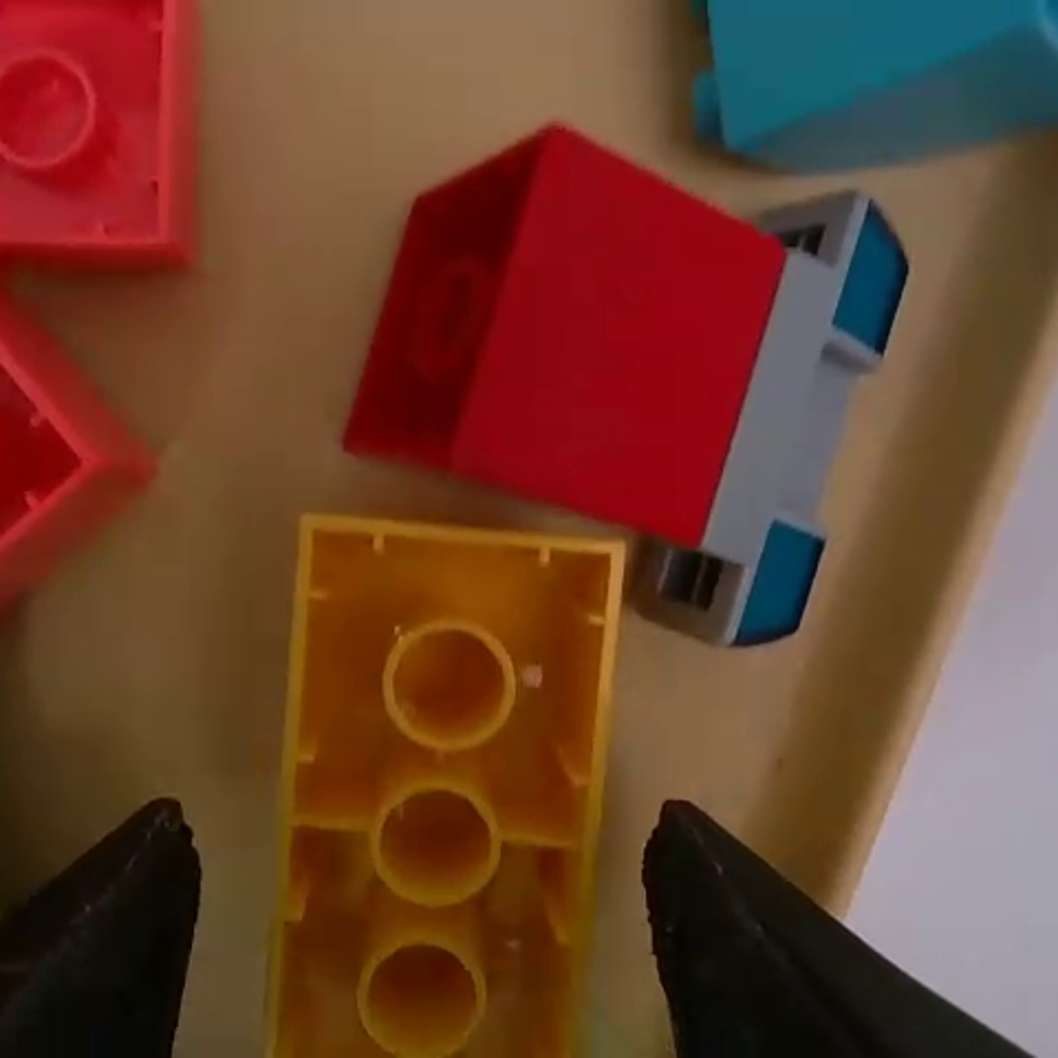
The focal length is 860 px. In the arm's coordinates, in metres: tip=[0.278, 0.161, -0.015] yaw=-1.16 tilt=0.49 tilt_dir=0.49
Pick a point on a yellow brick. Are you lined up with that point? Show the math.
Yellow brick: pixel (450, 761)
Spot straight below the gripper: (417, 849)
Error right in the image ≈ 0.004 m
Error up in the image ≈ 0.011 m
Image right, in the arm's axes = (cos(yaw), sin(yaw)) = (cos(-1.16), sin(-1.16)) = (0.399, -0.917)
Image up, in the arm's axes = (-sin(yaw), cos(yaw)) = (0.917, 0.399)
Move = error right × image right + error up × image up = 0.004 × (0.399, -0.917) + 0.011 × (0.917, 0.399) = (0.012, 0.001) m
Target = tip + move = (0.278, 0.161) + (0.012, 0.001) = (0.290, 0.162) m
Distance to move = √(0.012² + 0.001²) = 0.012 m
Lined up (within 0.02 m)? 0.012 < 0.02, so yes
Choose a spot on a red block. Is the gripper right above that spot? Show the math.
Red block: pixel (616, 355)
Spot straight below the gripper: (417, 849)
Error right in the image ≈ 0.020 m
Error up in the image ≈ 0.051 m
Image right, in the arm's axes = (cos(yaw), sin(yaw)) = (cos(-1.16), sin(-1.16)) = (0.399, -0.917)
Image up, in the arm's axes = (-sin(yaw), cos(yaw)) = (0.917, 0.399)
Move = error right × image right + error up × image up = 0.020 × (0.399, -0.917) + 0.051 × (0.917, 0.399) = (0.055, 0.002) m
Target = tip + move = (0.278, 0.161) + (0.055, 0.002) = (0.333, 0.163) m
Distance to move = √(0.055² + 0.002²) = 0.055 m
Lined up (within 0.02 m)? 0.055 ≥ 0.02, so no
